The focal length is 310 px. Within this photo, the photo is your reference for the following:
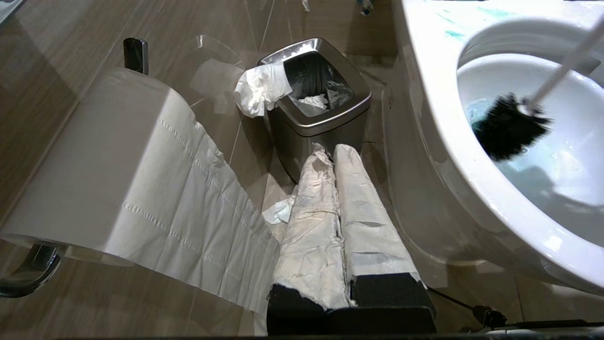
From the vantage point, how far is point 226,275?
30.4 cm

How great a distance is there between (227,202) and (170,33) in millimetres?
215

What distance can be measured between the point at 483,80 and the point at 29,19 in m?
0.629

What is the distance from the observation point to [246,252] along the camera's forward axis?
13.73 inches

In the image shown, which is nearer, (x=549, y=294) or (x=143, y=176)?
(x=143, y=176)

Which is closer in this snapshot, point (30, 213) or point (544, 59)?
point (30, 213)

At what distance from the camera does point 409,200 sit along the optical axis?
75.1cm

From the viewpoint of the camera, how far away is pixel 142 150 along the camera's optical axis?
6.91 inches

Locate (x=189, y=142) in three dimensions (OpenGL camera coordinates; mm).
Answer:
(-80, 22, -217)

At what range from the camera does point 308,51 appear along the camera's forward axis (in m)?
0.683

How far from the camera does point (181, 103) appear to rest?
8.15 inches

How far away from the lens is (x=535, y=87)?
565 millimetres

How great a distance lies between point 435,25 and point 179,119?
1.552ft

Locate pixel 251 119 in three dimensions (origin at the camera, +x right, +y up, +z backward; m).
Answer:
(-0.116, 0.122, -0.692)

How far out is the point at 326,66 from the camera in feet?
2.261

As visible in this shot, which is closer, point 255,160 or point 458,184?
point 458,184

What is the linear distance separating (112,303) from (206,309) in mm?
234

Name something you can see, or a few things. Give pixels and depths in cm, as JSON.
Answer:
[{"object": "bin", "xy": [325, 118], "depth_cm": 58.9}]
